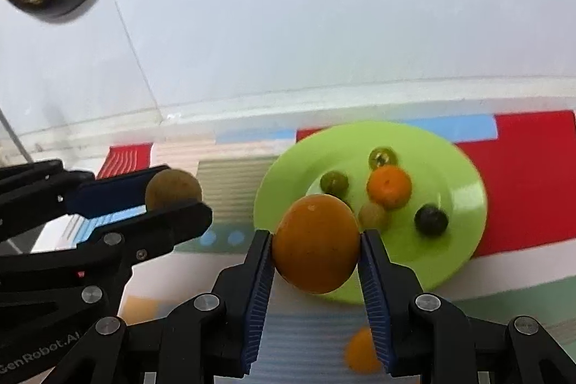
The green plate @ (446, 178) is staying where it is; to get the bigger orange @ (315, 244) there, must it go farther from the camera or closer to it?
farther
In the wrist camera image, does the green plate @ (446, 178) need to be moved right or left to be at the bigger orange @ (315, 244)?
left
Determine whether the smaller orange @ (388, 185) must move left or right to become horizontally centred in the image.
left
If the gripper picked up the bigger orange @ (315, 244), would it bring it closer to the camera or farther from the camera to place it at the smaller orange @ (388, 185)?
farther
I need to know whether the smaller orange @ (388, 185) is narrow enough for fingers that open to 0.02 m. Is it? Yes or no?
no
